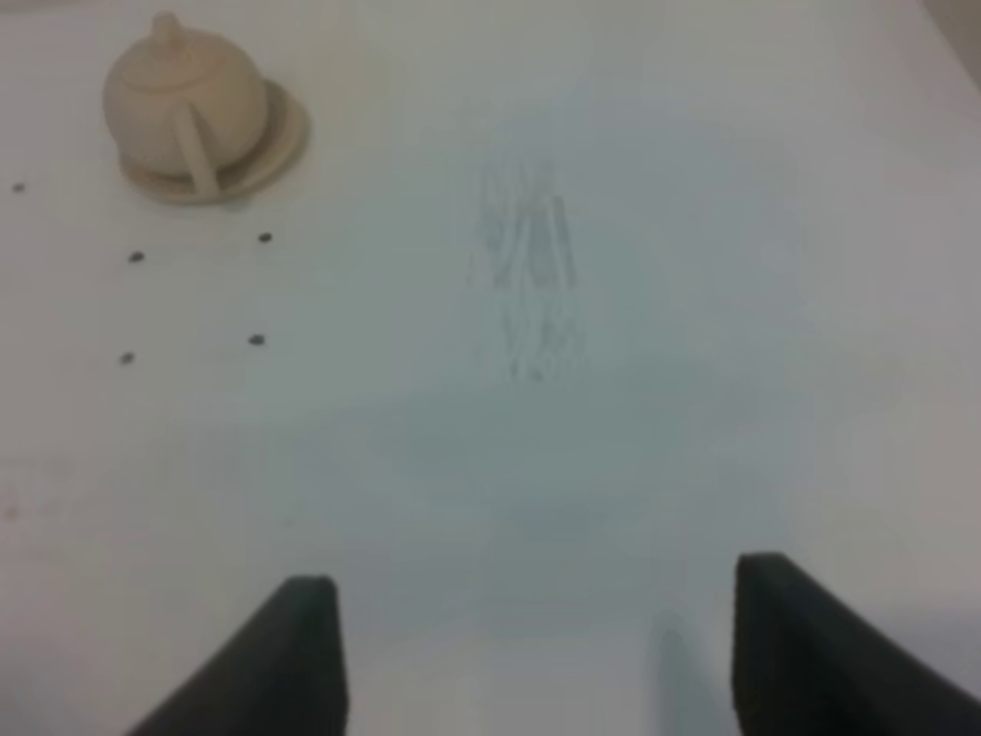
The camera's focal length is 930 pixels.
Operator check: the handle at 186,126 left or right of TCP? Left.
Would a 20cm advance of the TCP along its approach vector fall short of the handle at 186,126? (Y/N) Y.
